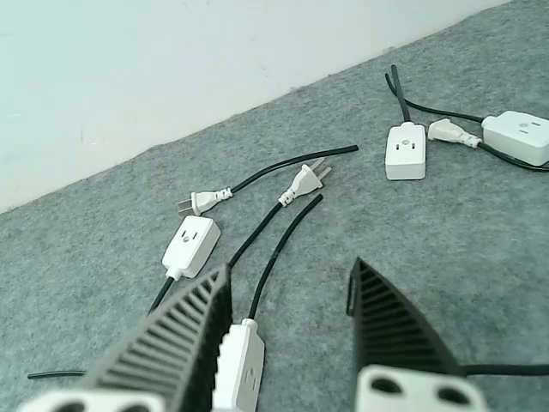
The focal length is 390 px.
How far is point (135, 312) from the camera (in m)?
0.31
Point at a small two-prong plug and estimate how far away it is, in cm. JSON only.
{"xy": [305, 182], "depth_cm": 33.3}
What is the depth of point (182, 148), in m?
0.46
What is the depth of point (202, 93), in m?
0.45
